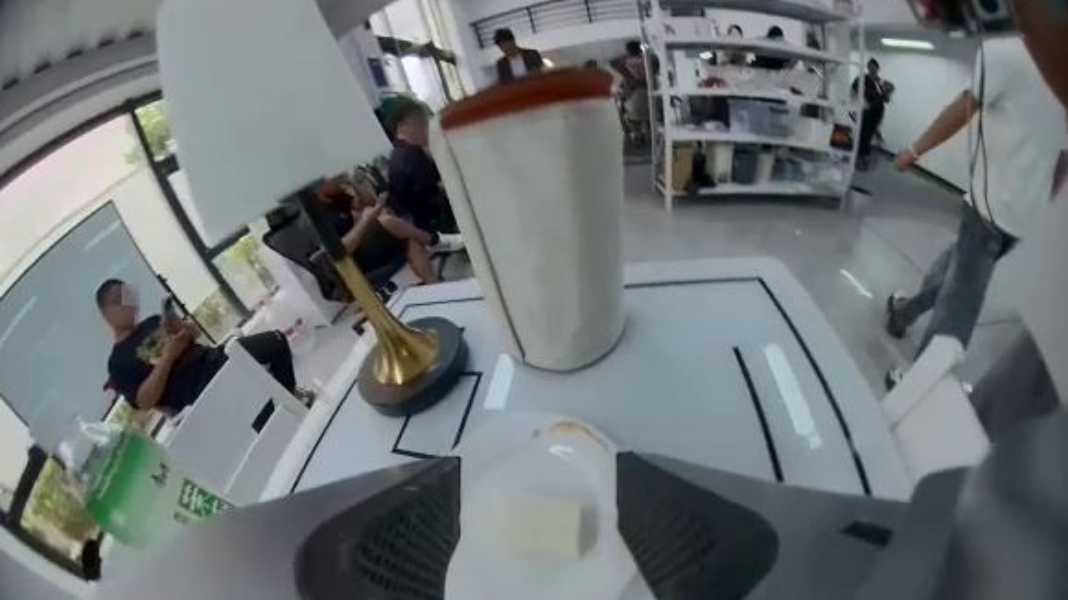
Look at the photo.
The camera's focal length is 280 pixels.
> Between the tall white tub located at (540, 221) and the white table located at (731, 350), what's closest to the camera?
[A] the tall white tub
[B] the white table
[A] the tall white tub
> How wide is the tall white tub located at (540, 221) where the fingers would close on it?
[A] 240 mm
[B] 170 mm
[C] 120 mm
[C] 120 mm
